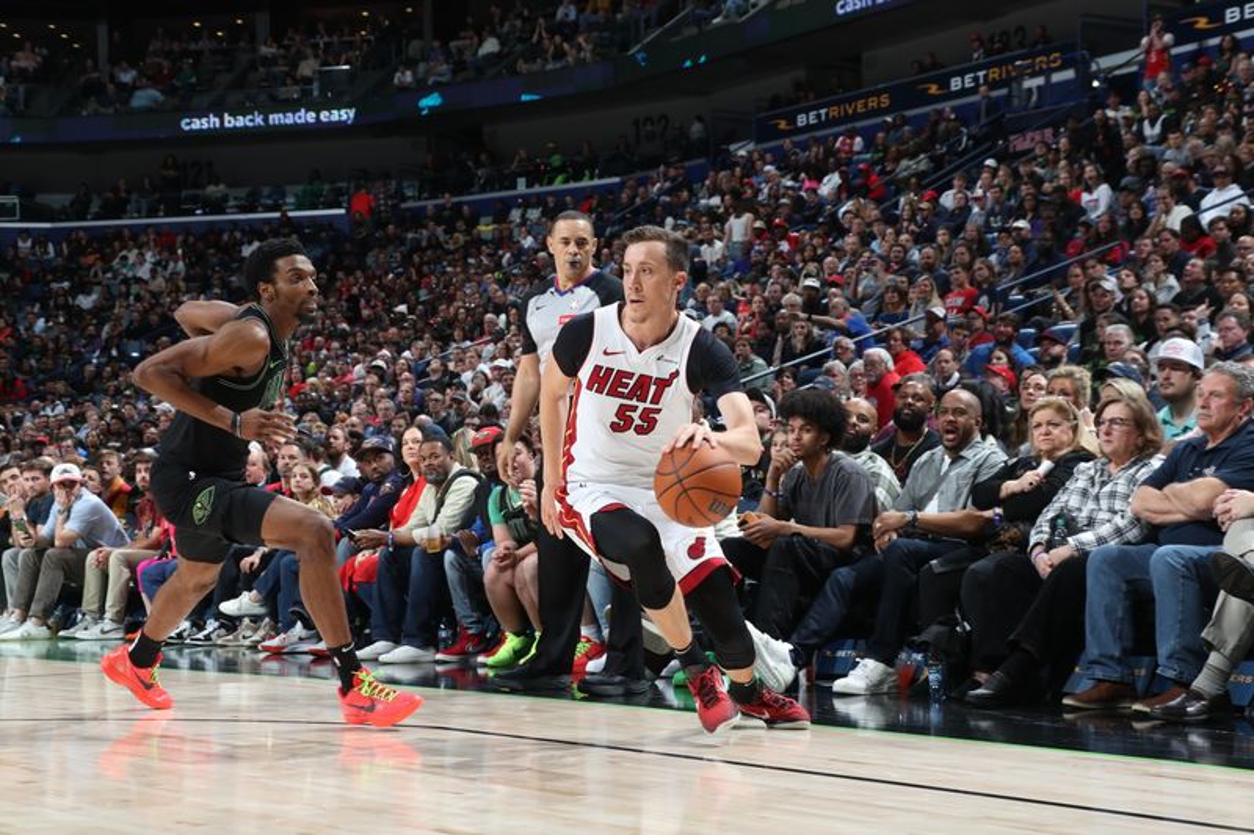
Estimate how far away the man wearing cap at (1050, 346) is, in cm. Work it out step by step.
Opposite edges: (1051, 327), (1051, 369)
True size ≈ 28.5 cm
Size in the image = 369 − 327 = 42 px
Focal length ≈ 1380 px
Distance = focal length × true size ÷ size in the image = 1380 × 28.5 ÷ 42 = 936.4 cm
